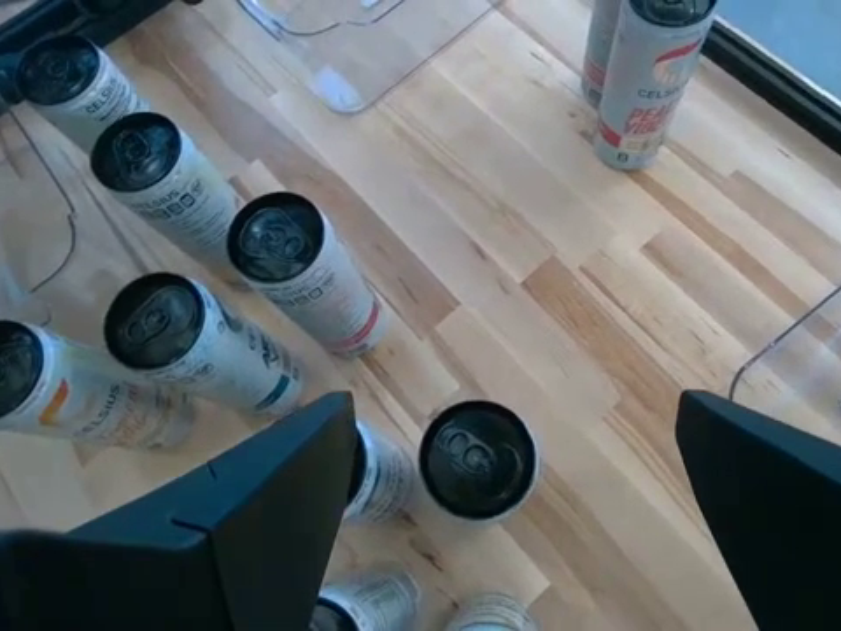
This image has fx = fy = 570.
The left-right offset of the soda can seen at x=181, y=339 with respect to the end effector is 160 millimeters to the left.
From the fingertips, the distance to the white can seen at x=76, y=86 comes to 386 millimeters.
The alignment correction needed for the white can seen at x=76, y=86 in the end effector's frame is 256 millimeters to the left and 66 millimeters up.
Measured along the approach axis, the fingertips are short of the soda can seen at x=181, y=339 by 174 millimeters.
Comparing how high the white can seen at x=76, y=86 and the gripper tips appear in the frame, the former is higher.
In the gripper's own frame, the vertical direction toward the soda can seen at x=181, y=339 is down.
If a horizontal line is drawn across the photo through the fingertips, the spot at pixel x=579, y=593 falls below it.
